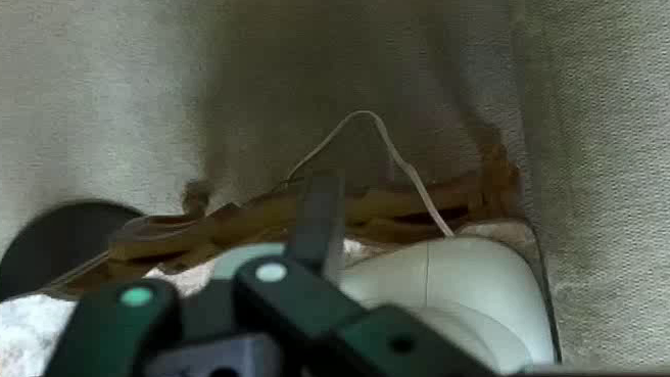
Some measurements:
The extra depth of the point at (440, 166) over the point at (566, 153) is 63 cm.
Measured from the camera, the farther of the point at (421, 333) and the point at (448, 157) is the point at (448, 157).
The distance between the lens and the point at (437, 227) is 73 cm.
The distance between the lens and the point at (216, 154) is 125 cm.
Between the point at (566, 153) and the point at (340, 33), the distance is 68 cm.
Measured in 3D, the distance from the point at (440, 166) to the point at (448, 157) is 2 cm.
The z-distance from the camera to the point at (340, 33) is 119 cm.
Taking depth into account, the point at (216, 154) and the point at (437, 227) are 60 cm apart.
